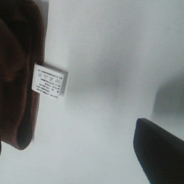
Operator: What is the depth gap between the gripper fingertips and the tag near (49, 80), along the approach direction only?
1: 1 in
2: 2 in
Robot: 2
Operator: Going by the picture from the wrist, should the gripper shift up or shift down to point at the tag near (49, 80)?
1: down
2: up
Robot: 2
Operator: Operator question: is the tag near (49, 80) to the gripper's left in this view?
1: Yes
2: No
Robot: 1
